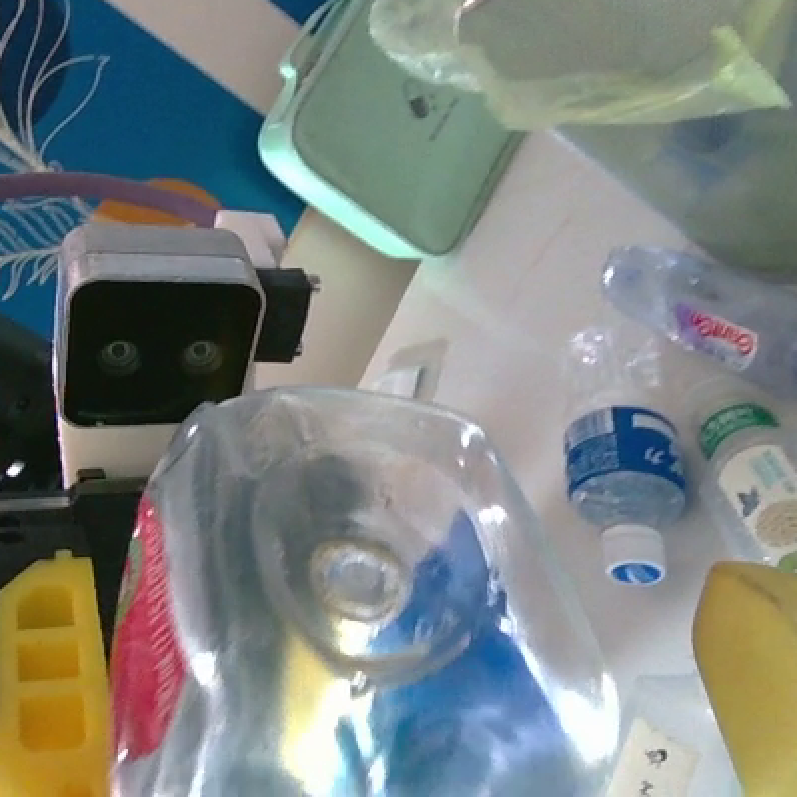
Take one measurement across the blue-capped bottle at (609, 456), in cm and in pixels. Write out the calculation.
True size ~ 6.0 cm
Edges: (566, 456), (680, 456)
Size in pixels = 680 - 566 = 114 px
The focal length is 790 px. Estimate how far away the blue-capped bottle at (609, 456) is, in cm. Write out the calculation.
Distance = focal length * true size / size in pixels = 790 * 6.0 / 114 = 41.6 cm
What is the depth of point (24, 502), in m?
0.19
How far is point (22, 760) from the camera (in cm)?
12.5
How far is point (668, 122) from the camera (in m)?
0.39
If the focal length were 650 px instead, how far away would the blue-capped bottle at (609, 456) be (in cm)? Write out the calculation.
Distance = focal length * true size / size in pixels = 650 * 6.0 / 114 = 34.2 cm
